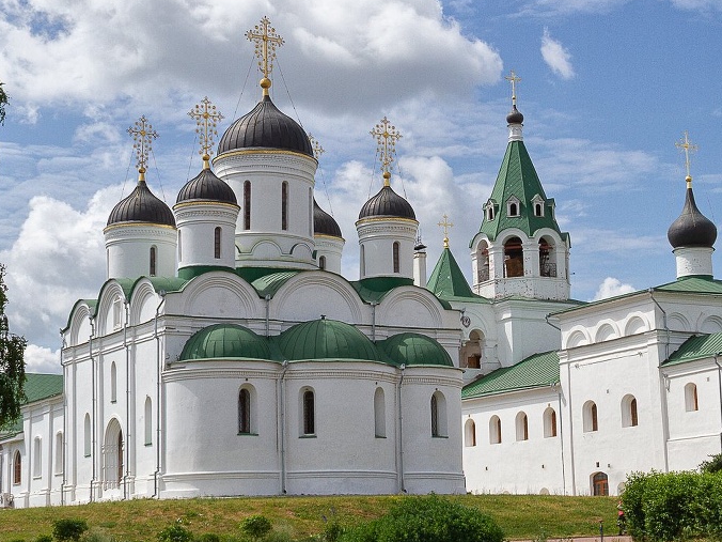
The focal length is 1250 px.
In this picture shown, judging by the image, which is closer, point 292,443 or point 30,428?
point 292,443

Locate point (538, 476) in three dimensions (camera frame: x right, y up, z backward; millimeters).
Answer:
(7789, -8967, -54682)

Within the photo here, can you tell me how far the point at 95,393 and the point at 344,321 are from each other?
974cm

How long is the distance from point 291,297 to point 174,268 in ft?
26.6

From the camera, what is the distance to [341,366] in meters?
41.8

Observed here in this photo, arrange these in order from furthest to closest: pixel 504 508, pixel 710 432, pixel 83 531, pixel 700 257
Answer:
1. pixel 700 257
2. pixel 710 432
3. pixel 504 508
4. pixel 83 531

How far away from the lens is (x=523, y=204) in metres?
61.9

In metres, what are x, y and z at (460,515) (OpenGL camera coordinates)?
(2.05, -4.99, -25.67)

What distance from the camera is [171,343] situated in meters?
43.5

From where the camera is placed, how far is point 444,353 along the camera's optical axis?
44835 mm

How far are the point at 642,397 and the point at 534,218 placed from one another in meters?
15.7

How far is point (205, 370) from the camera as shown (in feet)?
137

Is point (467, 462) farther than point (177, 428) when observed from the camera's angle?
Yes

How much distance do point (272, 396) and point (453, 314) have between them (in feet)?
33.3

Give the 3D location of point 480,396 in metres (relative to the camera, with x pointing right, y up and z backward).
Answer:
(5.59, -5.85, -58.64)

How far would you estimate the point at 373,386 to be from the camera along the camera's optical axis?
42327 millimetres

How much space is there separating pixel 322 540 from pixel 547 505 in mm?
11912

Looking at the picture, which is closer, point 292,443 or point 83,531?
point 83,531

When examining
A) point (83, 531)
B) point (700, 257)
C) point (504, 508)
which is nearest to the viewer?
point (83, 531)

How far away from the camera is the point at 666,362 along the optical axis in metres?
47.6

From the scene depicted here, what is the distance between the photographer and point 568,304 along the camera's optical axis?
62474mm

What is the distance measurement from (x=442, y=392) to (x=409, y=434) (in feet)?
6.91

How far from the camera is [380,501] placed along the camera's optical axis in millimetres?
38109
